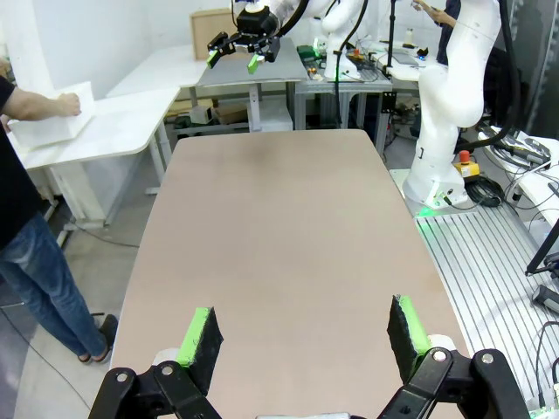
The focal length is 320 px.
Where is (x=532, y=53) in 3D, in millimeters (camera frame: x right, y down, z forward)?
(2473, -1590, 2093)

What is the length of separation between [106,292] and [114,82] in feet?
5.240

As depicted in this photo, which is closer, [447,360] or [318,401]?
[447,360]

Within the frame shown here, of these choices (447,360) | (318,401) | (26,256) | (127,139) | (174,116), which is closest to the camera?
(447,360)

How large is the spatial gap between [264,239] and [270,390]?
30.7cm

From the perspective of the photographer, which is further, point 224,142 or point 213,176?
point 224,142

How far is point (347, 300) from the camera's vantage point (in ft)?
1.736

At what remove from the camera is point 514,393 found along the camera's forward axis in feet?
0.205

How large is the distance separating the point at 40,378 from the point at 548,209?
91.93 inches

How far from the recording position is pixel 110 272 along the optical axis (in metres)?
1.720

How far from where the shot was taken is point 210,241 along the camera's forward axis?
0.642m

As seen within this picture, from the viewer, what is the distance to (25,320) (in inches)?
56.44

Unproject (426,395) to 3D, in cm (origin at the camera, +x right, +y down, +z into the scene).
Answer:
(4.0, 5.0, 7.1)

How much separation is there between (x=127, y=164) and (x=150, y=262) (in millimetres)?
2067

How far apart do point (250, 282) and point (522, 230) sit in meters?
0.870

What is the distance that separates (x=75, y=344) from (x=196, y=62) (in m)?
2.014

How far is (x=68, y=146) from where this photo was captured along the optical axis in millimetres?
1040

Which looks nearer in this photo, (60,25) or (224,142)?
(224,142)

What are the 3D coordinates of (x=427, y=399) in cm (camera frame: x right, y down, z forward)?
(4.0, 5.0, 7.0)

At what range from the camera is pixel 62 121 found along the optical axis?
3.338 ft

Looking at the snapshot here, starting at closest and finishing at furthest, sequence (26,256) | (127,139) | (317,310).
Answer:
(317,310) < (26,256) < (127,139)

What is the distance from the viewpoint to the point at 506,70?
1926 mm

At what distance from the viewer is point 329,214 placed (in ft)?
2.266
